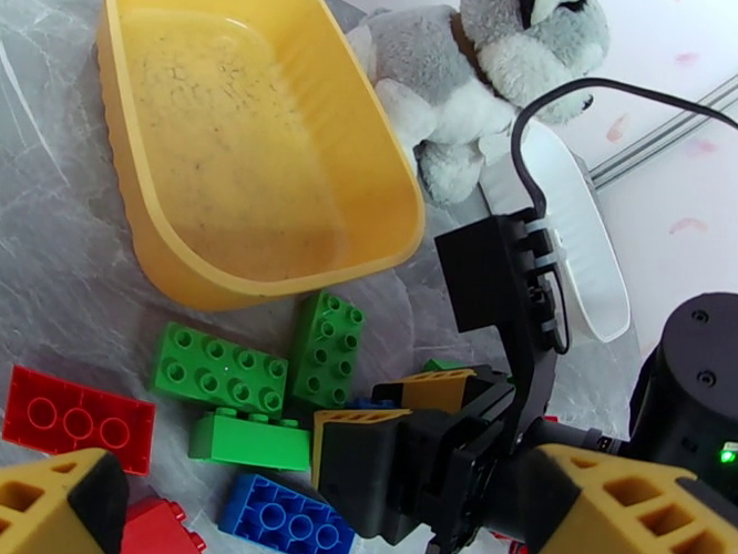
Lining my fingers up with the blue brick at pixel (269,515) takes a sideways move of 3 centimetres left.
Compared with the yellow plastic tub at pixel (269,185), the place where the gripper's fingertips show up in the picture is lower.
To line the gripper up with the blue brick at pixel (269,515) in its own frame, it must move 11 centimetres down.
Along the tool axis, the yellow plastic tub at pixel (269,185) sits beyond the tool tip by 22 centimetres.
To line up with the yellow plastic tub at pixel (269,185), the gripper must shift left.
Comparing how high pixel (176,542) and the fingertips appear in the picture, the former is lower.
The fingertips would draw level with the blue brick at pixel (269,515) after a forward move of 5 centimetres.
